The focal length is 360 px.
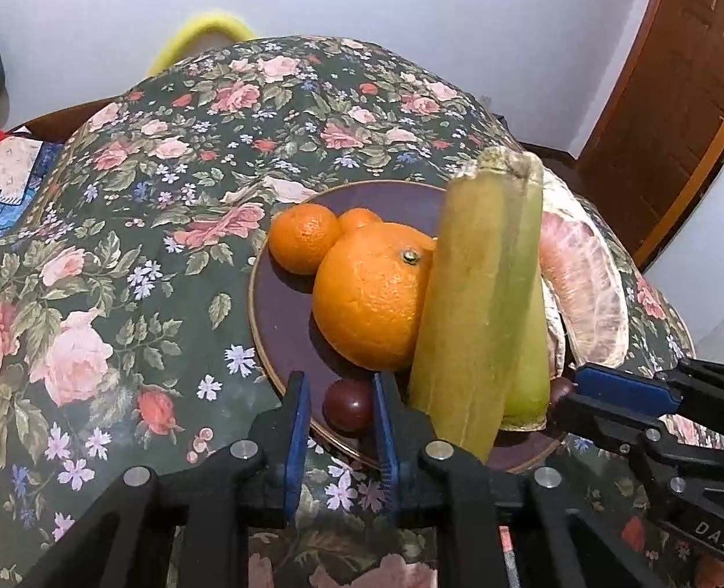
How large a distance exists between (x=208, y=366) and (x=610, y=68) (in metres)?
2.433

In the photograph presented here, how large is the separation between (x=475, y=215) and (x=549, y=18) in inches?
74.57

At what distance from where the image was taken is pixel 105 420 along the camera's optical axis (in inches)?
4.43

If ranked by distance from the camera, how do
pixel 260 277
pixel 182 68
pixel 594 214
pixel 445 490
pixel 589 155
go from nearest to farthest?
pixel 445 490
pixel 260 277
pixel 594 214
pixel 182 68
pixel 589 155

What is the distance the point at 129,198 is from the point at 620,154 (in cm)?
227.3

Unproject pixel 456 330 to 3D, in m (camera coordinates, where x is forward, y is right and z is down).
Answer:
(0.102, 0.028, 0.011)

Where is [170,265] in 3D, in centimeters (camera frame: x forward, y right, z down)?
(17.5, -10.4, -1.6)

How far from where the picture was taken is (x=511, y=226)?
94mm

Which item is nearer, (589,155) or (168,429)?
(168,429)

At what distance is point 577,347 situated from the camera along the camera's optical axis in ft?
0.506

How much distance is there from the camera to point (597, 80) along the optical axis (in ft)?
4.943

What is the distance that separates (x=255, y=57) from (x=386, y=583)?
1.820 feet

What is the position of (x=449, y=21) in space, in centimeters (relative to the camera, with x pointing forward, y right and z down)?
(113.5, 37.9, -112.6)

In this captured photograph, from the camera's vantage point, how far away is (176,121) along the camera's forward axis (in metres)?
0.347

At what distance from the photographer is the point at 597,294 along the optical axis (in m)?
0.156

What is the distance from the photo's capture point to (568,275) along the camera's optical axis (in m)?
0.158

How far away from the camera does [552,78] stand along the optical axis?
1468mm

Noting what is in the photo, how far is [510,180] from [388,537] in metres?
0.134

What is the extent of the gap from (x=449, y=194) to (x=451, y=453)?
0.076 m

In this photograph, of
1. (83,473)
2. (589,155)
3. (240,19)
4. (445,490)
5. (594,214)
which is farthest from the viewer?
(589,155)

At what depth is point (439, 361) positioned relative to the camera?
10.6cm

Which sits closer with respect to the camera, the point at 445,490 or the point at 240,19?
the point at 445,490

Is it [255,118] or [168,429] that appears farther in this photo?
[255,118]
